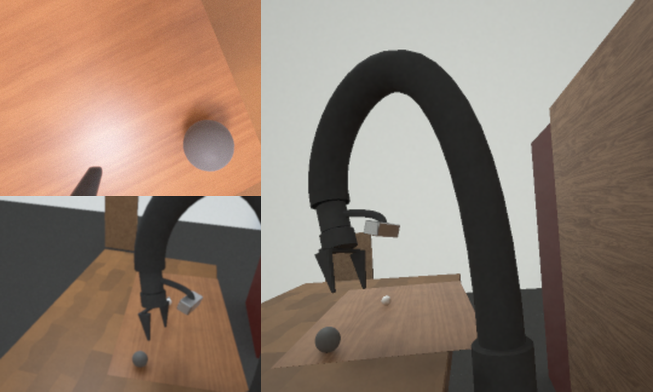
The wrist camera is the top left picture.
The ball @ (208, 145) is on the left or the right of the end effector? right
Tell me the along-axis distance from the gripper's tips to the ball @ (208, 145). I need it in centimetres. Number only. 5.0
